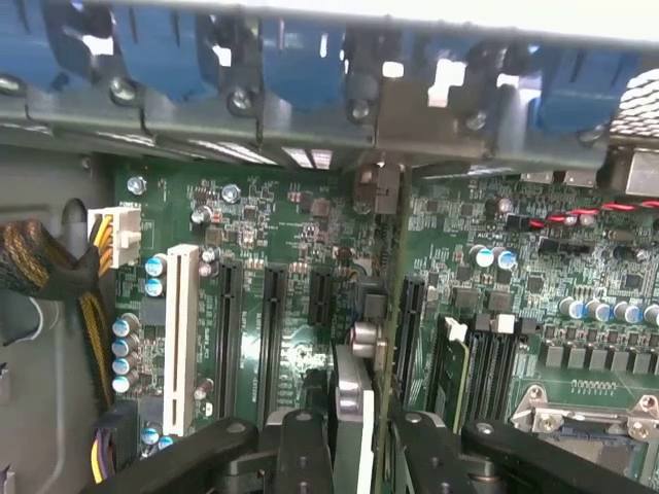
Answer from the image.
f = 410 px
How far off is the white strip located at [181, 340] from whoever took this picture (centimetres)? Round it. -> About 18 cm.
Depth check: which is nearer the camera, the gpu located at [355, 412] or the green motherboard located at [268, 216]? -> The gpu.
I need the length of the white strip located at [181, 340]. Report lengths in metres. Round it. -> About 0.09 m.
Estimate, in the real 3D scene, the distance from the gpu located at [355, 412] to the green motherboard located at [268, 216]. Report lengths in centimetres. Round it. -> About 10 cm.
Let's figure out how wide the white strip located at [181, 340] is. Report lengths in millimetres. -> About 14 mm.
